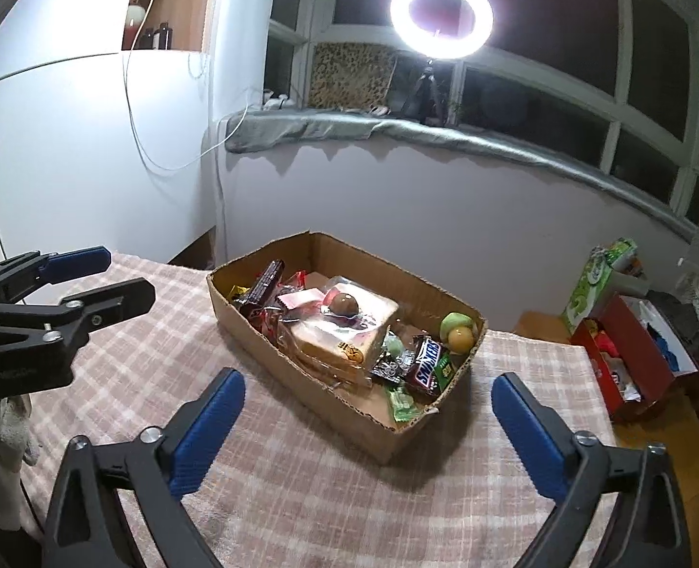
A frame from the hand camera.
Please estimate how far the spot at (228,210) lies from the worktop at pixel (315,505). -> About 32.4 inches
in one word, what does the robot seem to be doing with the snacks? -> picking
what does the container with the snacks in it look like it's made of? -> it looks like it's made of brown cardboard.
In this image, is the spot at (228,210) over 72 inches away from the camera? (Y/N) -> N
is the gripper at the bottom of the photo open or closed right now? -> it's wide open
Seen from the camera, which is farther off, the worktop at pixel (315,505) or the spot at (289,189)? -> The spot at (289,189)
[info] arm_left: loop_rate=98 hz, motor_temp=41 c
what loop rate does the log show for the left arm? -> the log shows a loop rate of 98 hz.
